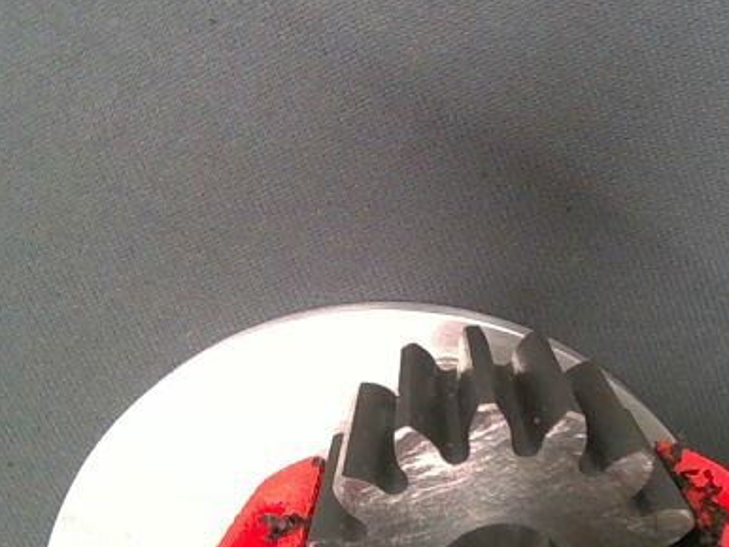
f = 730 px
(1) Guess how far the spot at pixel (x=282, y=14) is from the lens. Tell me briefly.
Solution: The camera is separated from the spot at pixel (x=282, y=14) by 127 mm.
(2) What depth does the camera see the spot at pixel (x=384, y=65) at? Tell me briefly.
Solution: The camera is separated from the spot at pixel (x=384, y=65) by 127 mm.
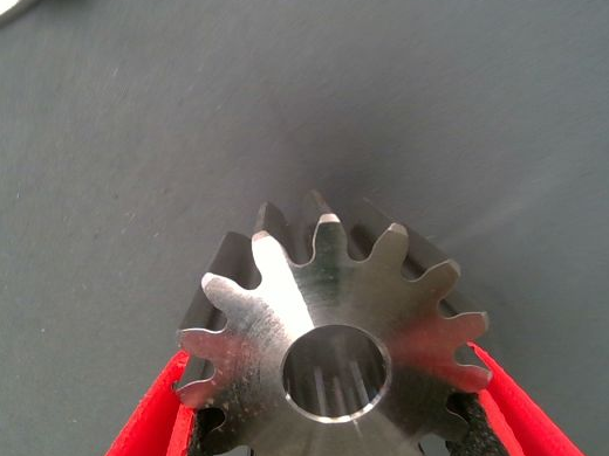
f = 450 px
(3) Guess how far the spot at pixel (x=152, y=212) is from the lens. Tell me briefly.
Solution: The camera is separated from the spot at pixel (x=152, y=212) by 157 mm.
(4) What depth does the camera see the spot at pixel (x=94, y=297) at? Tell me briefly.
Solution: The camera is separated from the spot at pixel (x=94, y=297) by 164 mm.
